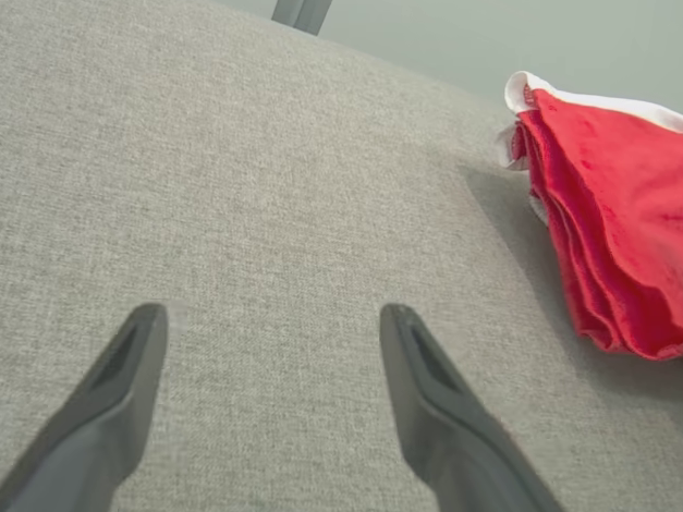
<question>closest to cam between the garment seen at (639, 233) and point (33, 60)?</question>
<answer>Point (33, 60), it seems.</answer>
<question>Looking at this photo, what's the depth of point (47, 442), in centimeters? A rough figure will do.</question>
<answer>That's 6 centimeters.</answer>
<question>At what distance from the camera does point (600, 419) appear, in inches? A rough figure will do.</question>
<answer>I'd estimate 9 inches.</answer>
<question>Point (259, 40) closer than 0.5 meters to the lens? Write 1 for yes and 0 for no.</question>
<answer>1</answer>
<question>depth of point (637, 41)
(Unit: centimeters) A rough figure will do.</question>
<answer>That's 84 centimeters.</answer>
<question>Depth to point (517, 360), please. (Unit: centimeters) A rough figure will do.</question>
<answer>I'd say 23 centimeters.</answer>
